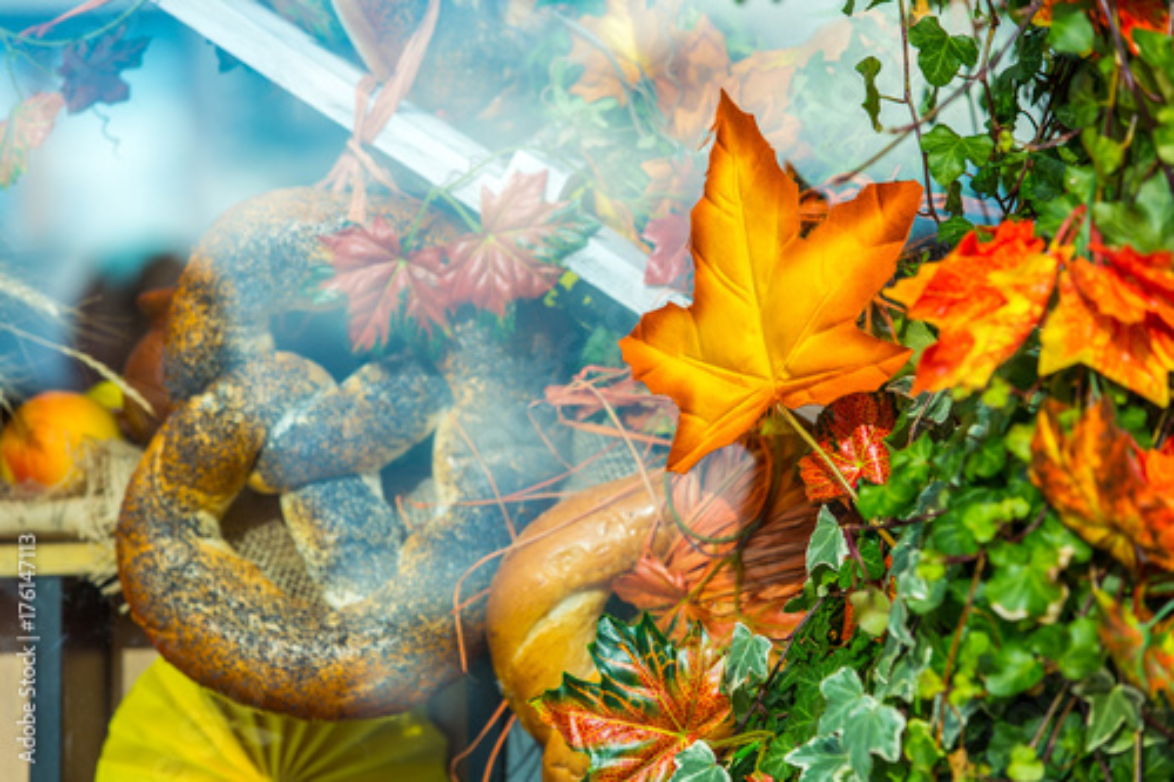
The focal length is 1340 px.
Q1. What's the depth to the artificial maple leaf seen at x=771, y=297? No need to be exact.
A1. 517 millimeters

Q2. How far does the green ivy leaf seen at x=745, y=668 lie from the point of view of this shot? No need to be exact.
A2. 540 millimeters

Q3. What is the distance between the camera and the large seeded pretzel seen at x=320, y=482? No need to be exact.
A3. 665 millimeters

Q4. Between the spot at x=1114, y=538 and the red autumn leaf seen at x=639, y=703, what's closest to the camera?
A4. the spot at x=1114, y=538

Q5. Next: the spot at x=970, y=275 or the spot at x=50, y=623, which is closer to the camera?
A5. the spot at x=970, y=275

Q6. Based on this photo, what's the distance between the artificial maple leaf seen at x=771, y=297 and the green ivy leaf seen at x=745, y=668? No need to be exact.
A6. 150 millimeters

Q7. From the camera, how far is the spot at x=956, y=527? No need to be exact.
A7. 432 millimeters

